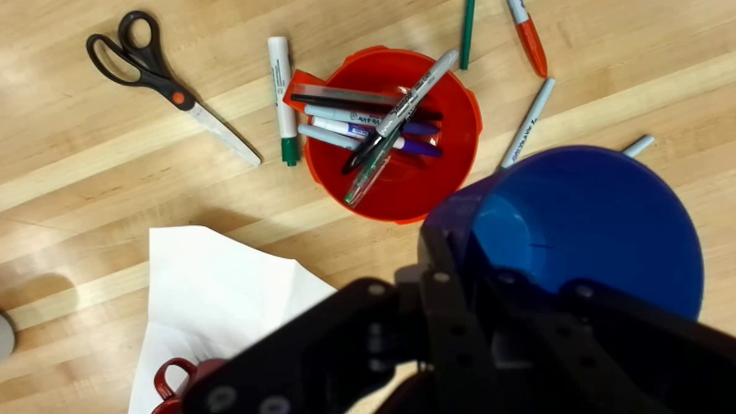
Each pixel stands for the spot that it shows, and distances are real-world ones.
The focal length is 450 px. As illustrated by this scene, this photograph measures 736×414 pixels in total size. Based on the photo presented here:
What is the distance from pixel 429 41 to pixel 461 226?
1.031 ft

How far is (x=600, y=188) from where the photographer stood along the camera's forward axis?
18.2cm

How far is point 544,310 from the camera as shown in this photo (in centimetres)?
10.4

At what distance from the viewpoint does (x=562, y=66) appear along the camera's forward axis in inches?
16.48

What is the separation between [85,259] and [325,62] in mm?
342

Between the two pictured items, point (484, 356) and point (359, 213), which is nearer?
point (484, 356)

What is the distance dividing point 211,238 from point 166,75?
164 millimetres

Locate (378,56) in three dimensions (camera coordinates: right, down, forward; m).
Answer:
(0.008, -0.118, 0.358)

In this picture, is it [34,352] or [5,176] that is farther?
[34,352]

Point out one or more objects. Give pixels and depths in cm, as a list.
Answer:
- cup (590, 224): 19.4 cm
- bowl (413, 196): 41.8 cm
- napkin (217, 290): 46.7 cm
- table (45, 141): 47.4 cm

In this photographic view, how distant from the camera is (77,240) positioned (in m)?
0.497

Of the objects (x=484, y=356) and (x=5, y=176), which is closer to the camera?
(x=484, y=356)

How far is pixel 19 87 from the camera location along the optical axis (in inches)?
18.22

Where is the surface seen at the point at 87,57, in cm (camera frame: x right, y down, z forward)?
(-27.8, -14.8, 45.1)

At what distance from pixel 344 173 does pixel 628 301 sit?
295 mm

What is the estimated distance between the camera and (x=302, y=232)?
0.473 meters

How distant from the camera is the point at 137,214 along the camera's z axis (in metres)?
0.485

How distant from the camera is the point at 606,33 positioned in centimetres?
41.0
